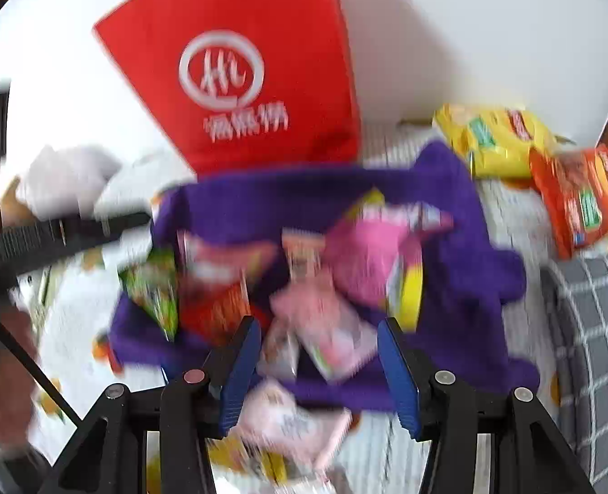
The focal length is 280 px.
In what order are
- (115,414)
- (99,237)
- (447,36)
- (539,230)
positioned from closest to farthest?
(115,414), (99,237), (539,230), (447,36)

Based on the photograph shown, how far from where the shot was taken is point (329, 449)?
163 mm

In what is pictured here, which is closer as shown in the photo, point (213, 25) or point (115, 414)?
point (115, 414)

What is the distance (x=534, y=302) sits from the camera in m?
0.180

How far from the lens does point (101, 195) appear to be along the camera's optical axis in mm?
454

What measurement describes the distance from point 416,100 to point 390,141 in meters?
0.080

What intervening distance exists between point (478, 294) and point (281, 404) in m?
0.162

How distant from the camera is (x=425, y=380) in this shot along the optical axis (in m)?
0.072

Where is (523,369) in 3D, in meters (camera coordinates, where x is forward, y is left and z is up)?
(0.135, -0.152, -0.086)

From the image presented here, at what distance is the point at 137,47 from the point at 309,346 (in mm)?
306

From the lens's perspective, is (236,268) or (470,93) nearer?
(236,268)

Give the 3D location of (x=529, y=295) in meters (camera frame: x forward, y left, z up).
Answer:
(0.185, -0.200, -0.043)

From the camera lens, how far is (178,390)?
6.6cm

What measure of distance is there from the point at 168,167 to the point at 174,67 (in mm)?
249

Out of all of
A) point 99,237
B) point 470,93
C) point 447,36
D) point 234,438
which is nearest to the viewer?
point 99,237

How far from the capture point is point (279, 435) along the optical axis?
154mm

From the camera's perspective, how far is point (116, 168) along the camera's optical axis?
1.645 ft

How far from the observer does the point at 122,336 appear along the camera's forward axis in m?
0.218

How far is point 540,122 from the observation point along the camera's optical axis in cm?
23.5

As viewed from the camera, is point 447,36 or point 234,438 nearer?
point 234,438

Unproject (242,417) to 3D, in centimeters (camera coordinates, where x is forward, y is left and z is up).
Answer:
(15.9, 4.3, -11.4)

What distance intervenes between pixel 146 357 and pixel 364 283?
0.199 m

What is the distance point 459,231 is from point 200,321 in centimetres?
21.5
